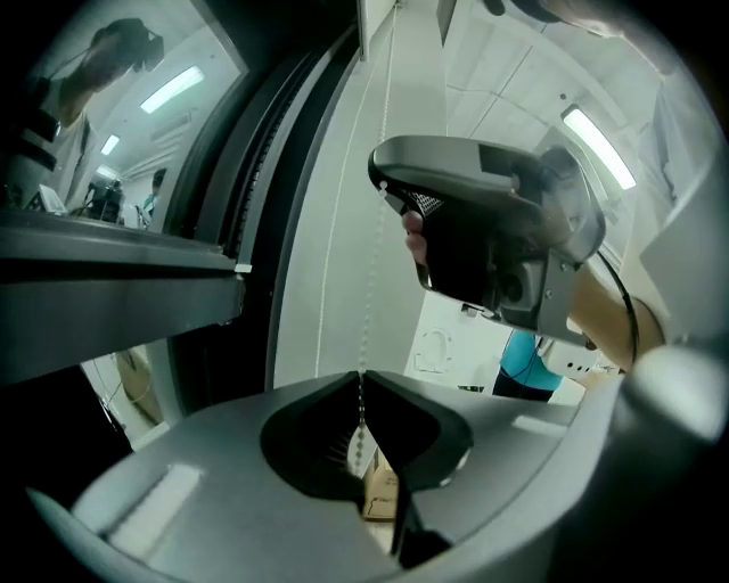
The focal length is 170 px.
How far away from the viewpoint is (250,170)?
18.5 centimetres

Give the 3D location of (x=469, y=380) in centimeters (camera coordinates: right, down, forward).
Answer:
(136.0, 115.5, 181.4)

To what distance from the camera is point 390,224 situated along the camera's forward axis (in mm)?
260

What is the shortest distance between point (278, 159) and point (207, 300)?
236mm

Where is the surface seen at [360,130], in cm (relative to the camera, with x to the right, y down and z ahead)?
(-0.3, -29.6, 25.1)

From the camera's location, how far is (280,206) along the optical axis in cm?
23.1

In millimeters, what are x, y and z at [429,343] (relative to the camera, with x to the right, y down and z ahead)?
(727, 576, 1726)

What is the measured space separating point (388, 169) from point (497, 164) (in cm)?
7.1

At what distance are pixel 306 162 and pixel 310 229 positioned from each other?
4.36 inches

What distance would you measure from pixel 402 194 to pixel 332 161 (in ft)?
0.73

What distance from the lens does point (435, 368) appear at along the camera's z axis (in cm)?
175.7

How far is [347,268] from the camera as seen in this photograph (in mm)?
268

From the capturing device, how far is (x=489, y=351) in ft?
5.81

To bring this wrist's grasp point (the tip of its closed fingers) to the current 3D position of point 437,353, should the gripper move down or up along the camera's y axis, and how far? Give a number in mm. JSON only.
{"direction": "down", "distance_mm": 651}

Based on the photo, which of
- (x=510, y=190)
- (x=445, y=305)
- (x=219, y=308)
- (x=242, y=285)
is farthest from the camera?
(x=445, y=305)

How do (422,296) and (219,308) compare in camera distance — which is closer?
(219,308)

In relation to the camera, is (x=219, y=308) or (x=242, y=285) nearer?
(x=219, y=308)

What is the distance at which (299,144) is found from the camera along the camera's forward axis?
0.22 m

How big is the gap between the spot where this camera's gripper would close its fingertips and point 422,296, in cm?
18.8

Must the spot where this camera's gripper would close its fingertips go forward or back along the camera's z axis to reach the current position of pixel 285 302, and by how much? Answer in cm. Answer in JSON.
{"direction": "forward", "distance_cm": 16.3}

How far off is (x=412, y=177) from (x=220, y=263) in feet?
0.71

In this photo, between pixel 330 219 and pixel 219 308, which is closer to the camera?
pixel 219 308

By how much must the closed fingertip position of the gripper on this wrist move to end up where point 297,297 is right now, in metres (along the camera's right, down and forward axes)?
(-0.114, -0.040, 0.163)

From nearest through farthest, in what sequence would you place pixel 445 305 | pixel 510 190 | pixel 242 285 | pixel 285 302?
pixel 510 190 → pixel 242 285 → pixel 285 302 → pixel 445 305

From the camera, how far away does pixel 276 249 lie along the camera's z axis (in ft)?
0.78

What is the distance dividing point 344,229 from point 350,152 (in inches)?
5.80

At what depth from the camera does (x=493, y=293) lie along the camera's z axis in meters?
0.12
